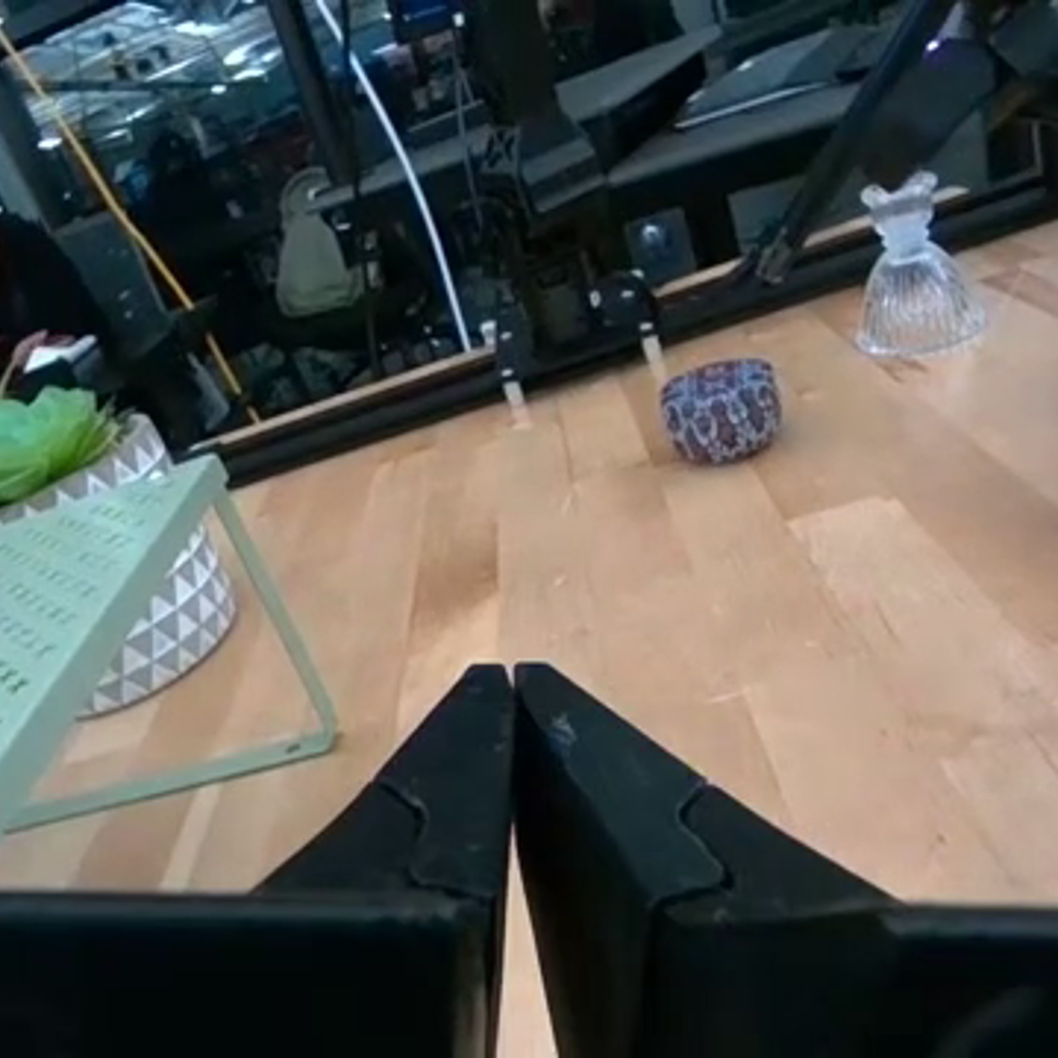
Planning a pinch grasp on the purple holder: how wide is it?
[a] 60 millimeters
[b] 100 millimeters
Answer:
[a]
Range to the white patterned pot?
[a] 530 millimeters
[b] 879 millimeters
Answer:
[a]
How far into the scene is the purple holder, counting from the camera?
[a] 871 millimeters
[b] 296 millimeters
[c] 508 millimeters
[d] 1494 millimeters
Answer:
[c]
